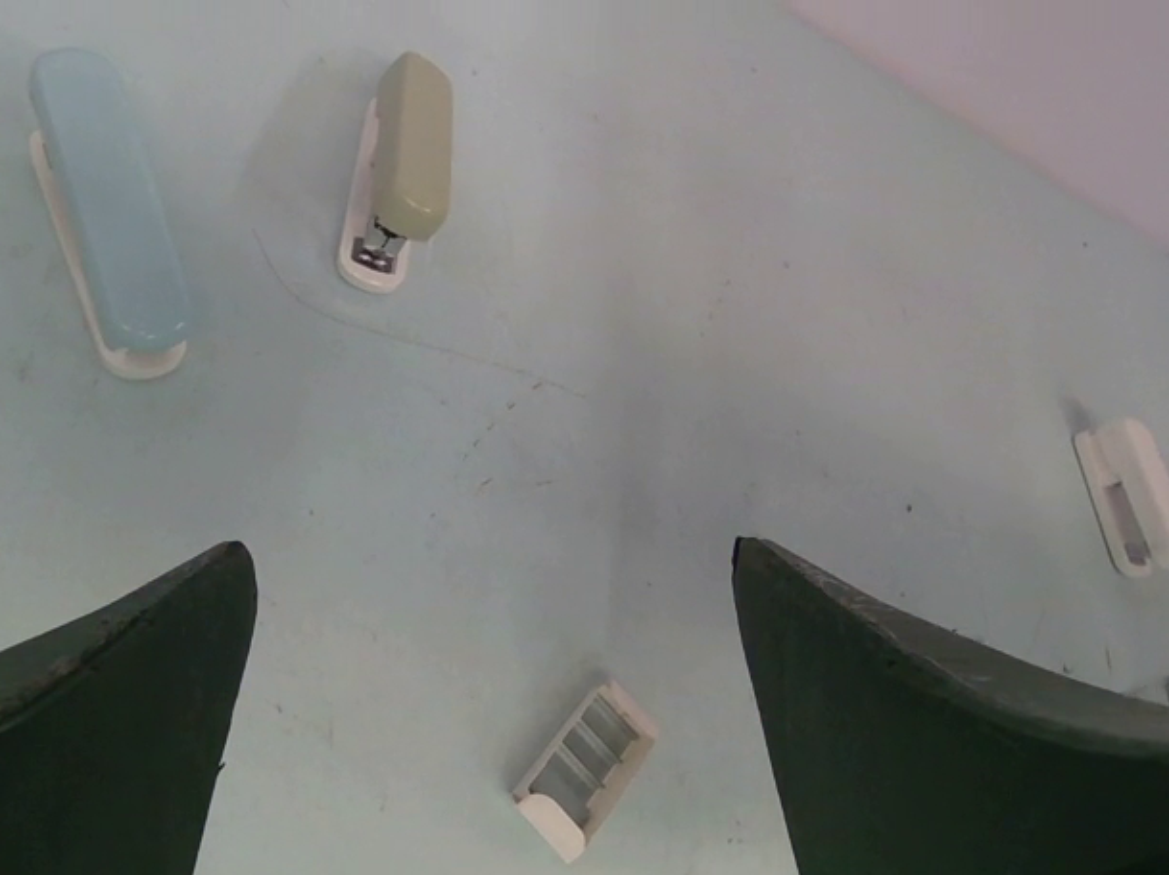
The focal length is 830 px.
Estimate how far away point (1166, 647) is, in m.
0.543
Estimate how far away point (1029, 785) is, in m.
0.067
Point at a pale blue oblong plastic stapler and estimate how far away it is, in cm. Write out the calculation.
Pixel: (87, 148)
Edges: (57, 51), (157, 376)
Size in the image = √((157 - 57)² + (376 - 51)²) = 340 px
True size ≈ 11.1 cm
Depth = focal length · true size / size in the image = 830 · 11.1 / 340 = 27.1 cm
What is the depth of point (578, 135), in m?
0.454
